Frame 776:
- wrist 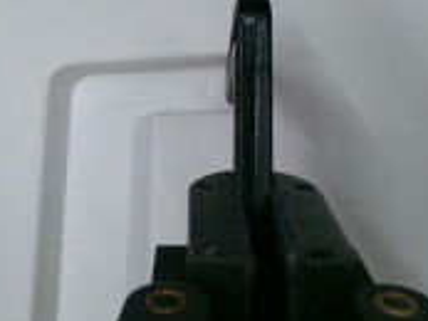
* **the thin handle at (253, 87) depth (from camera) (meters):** 0.095
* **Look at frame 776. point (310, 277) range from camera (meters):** 0.074
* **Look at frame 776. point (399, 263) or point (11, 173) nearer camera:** point (399, 263)
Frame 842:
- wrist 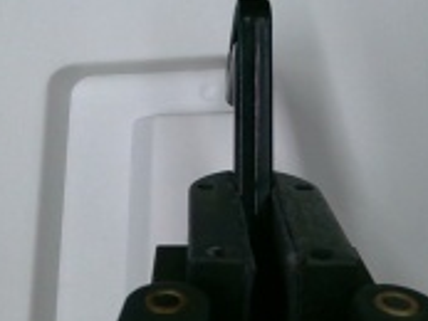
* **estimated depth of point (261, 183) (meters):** 0.095
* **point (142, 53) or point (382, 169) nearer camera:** point (382, 169)
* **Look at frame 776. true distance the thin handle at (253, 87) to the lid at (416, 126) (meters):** 0.052
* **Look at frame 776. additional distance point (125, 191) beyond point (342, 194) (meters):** 0.021
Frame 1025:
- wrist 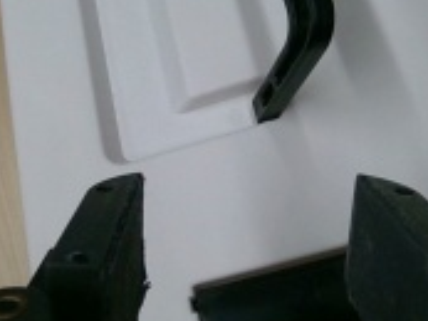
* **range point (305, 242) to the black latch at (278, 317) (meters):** 0.022
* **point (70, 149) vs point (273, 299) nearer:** point (273, 299)
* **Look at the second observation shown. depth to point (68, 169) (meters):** 0.158
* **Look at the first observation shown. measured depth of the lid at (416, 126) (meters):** 0.127
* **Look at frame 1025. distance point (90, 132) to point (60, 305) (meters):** 0.114
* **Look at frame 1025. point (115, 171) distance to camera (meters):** 0.174
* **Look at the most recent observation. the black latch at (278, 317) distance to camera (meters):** 0.152
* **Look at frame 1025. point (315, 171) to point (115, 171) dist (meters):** 0.063
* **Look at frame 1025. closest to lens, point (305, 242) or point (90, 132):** point (305, 242)
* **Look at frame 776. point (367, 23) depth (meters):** 0.136
